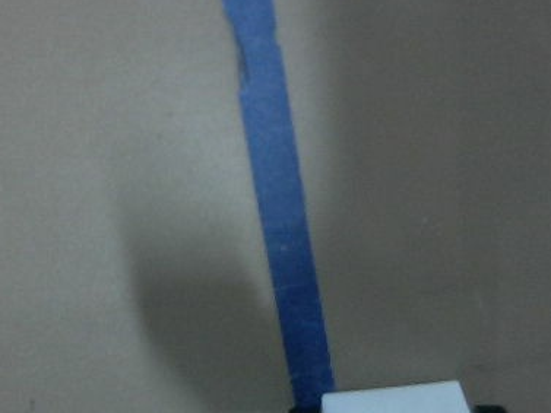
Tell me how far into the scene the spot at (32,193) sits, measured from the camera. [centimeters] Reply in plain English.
In camera coordinates, the spot at (32,193) has a depth of 15.6 centimeters.

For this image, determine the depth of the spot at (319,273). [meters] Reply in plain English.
From where the picture was taken, the spot at (319,273) is about 0.155 meters away.

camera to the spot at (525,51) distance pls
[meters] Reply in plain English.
In camera coordinates, the spot at (525,51) has a depth of 0.140 meters.

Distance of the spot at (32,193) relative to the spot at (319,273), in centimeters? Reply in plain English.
The Euclidean distance from the spot at (319,273) to the spot at (32,193) measures 6.6 centimeters.

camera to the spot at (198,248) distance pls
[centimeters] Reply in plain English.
From the lens, the spot at (198,248) is about 15.6 centimeters away.

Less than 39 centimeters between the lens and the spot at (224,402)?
Yes.

